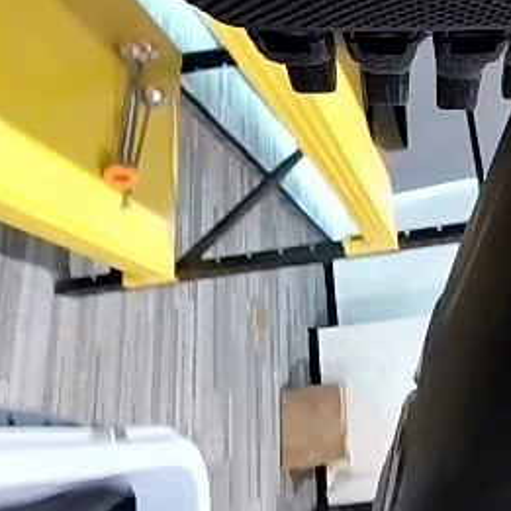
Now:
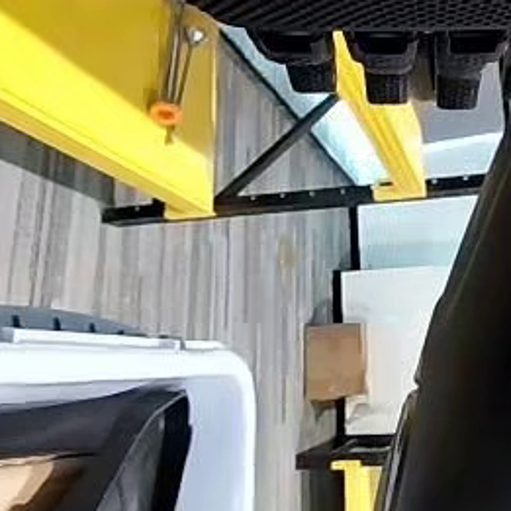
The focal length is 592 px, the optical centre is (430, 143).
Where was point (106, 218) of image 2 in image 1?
[60, 289]
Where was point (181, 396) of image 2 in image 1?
[126, 492]
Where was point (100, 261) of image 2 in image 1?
[53, 336]
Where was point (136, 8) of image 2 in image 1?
[88, 71]
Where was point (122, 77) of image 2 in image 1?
[73, 142]
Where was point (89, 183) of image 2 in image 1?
[40, 253]
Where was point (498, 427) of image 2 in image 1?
on the gripper
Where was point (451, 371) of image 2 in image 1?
on the gripper
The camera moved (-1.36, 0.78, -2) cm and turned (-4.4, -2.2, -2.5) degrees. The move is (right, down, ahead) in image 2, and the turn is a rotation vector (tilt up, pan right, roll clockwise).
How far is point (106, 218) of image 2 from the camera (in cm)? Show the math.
Same point in image 1: (60, 289)
Lens distortion: small
Without the rotation = (60, 289) rotated by (4.4, 2.2, 2.5) degrees = (91, 224)
Parallax in x = 91 - 106 = -15 px
Pixels from centre = 91 - 430 = -339 px
Depth = (focal length × move right - pixels from centre × move ahead) / parallax = (592 × (-1.36) - (-339) × (-2)) / (-15) = (-805.12 - 678) / (-15) = -1483.12 / (-15) = 98.9 cm
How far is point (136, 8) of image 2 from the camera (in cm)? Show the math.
Same point in image 1: (88, 71)
Lens distortion: small
Without the rotation = (88, 71) rotated by (4.4, 2.2, 2.5) degrees = (118, 12)
Parallax in x = 118 - 136 = -18 px
Pixels from centre = 118 - 430 = -312 px
Depth = (focal length × move right - pixels from centre × move ahead) / parallax = (592 × (-1.36) - (-312) × (-2)) / (-18) = (-805.12 - 624) / (-18) = -1429.12 / (-18) = 79.4 cm
